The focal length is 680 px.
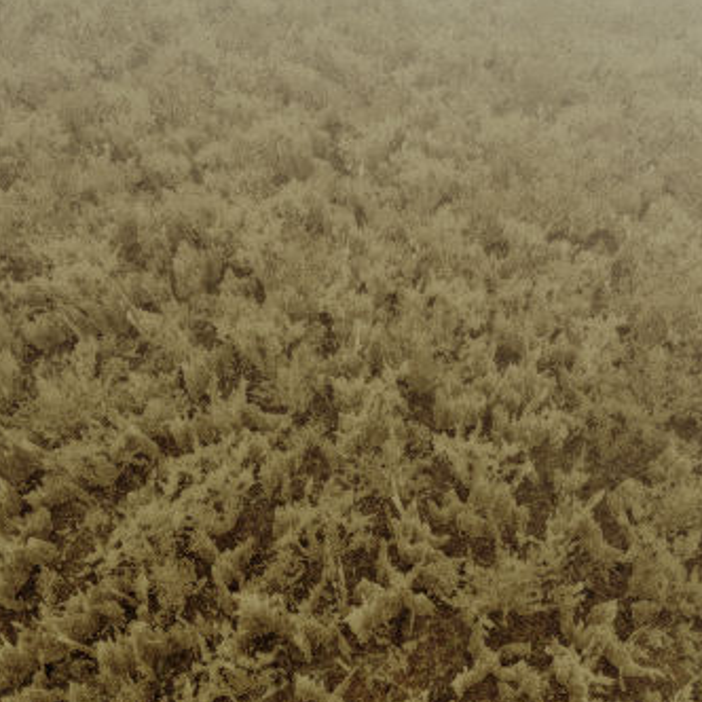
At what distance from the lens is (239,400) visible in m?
4.81

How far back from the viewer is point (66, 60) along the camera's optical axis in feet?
26.4

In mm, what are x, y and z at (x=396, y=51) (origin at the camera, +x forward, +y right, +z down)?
(8810, 629, -3961)

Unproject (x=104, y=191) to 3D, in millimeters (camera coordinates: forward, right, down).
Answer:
(6488, -2175, -1459)

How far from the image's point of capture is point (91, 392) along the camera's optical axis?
4.97 meters

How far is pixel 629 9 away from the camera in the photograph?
9.11 meters

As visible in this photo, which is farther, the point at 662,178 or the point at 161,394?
the point at 662,178

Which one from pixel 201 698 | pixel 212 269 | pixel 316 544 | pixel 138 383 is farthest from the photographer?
pixel 212 269

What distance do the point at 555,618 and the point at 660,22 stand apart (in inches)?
342

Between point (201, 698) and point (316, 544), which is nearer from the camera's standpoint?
point (201, 698)

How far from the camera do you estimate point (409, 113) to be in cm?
715

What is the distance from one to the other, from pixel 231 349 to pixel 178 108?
358cm

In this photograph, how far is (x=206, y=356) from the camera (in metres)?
5.14

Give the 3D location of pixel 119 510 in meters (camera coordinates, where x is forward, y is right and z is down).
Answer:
(4.23, -1.31, 0.92)

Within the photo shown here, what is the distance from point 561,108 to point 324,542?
594 centimetres

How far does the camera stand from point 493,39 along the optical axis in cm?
895

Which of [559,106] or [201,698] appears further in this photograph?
[559,106]

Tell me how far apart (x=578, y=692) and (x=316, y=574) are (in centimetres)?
165

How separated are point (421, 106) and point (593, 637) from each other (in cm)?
644

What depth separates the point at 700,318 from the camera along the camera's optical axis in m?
5.05

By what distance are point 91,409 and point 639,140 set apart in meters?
6.30

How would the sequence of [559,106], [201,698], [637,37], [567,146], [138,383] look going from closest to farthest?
[201,698], [138,383], [567,146], [559,106], [637,37]

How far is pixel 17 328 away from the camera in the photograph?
5562 millimetres
